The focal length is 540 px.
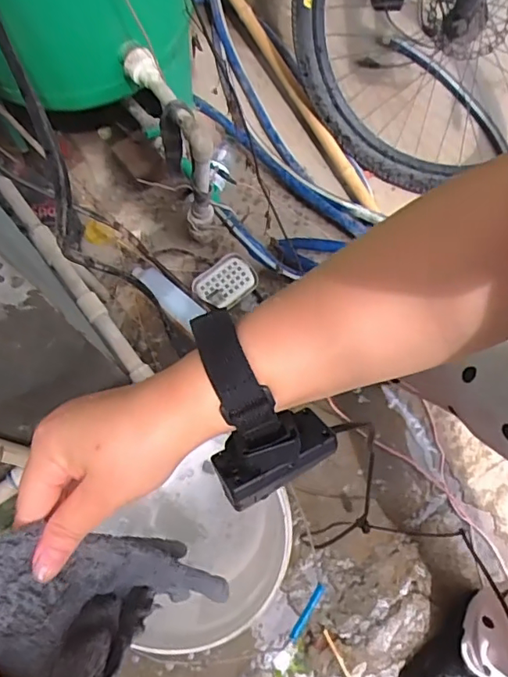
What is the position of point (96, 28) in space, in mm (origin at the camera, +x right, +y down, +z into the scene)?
(-251, -494, 868)

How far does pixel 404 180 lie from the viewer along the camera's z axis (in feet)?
4.005

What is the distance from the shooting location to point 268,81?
4.235ft

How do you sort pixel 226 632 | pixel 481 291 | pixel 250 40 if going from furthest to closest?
pixel 250 40 > pixel 226 632 > pixel 481 291

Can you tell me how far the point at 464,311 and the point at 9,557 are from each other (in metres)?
0.255

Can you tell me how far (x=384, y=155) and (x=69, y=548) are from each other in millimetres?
1121

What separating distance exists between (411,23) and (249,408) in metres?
1.411

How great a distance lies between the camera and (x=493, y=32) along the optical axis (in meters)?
1.007

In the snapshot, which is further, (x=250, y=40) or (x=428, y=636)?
(x=250, y=40)

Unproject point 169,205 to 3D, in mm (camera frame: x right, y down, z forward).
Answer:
(-185, -292, 1201)

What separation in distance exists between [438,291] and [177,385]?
137 mm

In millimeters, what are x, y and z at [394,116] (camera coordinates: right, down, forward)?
(327, -518, 1269)

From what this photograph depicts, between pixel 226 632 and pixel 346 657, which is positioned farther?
pixel 346 657

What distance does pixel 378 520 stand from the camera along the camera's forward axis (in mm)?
1036

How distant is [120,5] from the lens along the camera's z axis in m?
0.833

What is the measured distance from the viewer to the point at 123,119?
4.047 ft

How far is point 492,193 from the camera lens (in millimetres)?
257

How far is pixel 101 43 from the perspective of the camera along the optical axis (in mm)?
889

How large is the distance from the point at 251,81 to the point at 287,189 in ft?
1.015

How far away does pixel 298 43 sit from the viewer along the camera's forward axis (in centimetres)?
116.3

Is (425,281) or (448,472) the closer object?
(425,281)

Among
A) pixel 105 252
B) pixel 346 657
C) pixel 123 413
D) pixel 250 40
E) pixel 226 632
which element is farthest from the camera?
pixel 250 40

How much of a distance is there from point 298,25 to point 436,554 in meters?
1.094
